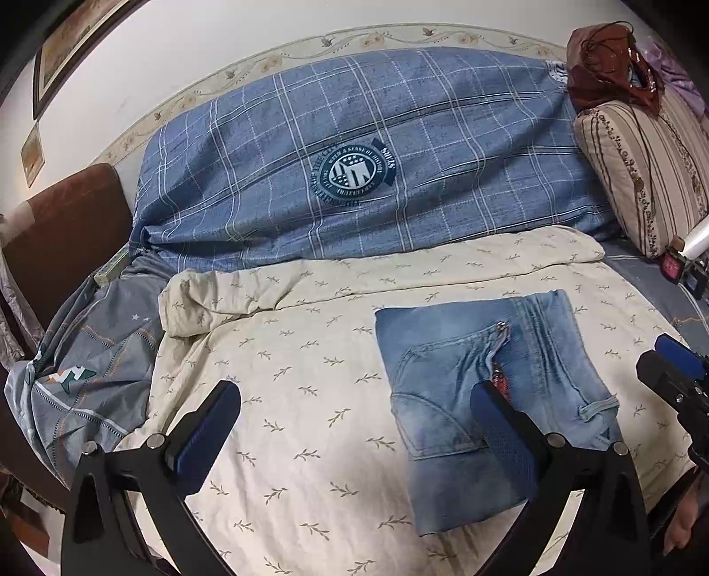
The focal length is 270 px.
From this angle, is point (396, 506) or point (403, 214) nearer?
point (396, 506)

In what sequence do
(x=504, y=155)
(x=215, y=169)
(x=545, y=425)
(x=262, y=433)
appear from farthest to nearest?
(x=215, y=169) > (x=504, y=155) > (x=262, y=433) > (x=545, y=425)

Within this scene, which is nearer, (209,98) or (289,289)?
(289,289)

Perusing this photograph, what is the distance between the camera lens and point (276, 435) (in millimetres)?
258

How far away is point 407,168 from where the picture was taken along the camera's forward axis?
44.5cm

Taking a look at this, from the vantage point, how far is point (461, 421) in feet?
0.59

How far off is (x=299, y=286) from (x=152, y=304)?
0.31 m

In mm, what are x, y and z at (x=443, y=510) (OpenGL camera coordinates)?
(62, -141, -141)

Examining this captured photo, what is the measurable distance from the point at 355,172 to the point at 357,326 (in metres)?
0.28

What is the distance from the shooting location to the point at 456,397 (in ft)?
0.64

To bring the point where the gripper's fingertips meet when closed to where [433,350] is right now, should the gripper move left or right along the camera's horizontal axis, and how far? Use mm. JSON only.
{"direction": "right", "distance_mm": 73}

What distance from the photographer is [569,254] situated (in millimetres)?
340

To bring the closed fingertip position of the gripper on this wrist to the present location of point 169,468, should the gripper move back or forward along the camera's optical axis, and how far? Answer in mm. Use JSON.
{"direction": "back", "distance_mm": 76}

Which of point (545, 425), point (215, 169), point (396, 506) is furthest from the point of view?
point (215, 169)

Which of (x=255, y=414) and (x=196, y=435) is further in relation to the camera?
(x=255, y=414)

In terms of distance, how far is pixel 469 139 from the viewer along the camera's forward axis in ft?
1.37

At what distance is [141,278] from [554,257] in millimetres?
802

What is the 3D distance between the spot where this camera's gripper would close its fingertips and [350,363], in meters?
0.19

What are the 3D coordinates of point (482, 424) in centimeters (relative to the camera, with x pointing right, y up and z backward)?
(5.2, -4.8, -9.4)

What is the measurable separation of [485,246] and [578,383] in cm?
30.9

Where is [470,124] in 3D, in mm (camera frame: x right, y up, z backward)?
(230, 355, -414)

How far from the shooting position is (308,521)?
18.4 centimetres

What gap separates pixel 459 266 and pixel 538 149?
1.126 feet

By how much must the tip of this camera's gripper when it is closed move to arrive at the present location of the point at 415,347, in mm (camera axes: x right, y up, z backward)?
(59, -5, -120)

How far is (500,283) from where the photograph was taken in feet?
1.19

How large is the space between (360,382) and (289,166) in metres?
0.42

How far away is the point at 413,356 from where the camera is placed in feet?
0.79
